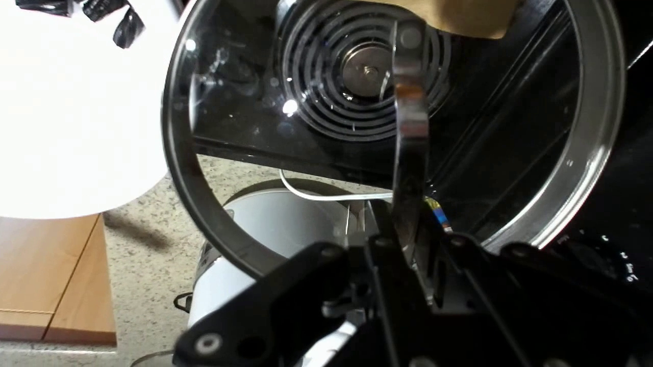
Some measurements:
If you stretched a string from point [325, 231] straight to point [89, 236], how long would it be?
It comes to 99.7 centimeters.

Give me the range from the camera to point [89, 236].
118.2 centimeters from the camera.

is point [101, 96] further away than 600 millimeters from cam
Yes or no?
No.

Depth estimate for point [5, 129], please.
Roughly 32.2 centimeters from the viewpoint.

